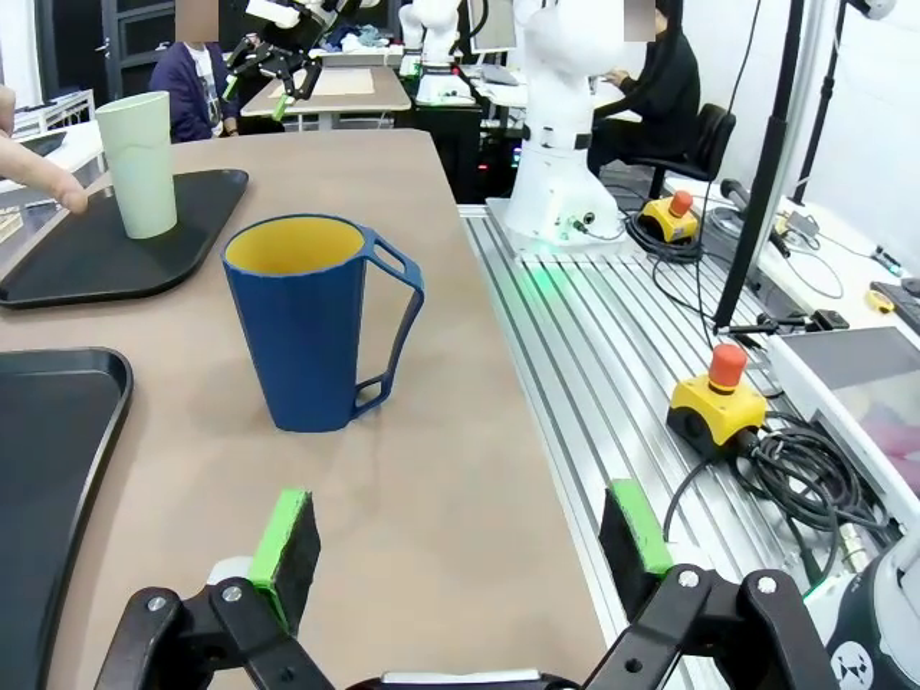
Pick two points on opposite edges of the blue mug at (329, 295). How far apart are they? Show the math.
Physical span ≈ 12.8 cm
Edge pixels: (304, 214), (366, 410)
Span in the image = √((366 - 304)² + (410 - 214)²) = 206 px
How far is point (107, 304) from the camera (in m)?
0.41
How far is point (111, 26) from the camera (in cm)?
311.6
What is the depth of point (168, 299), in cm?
41.9
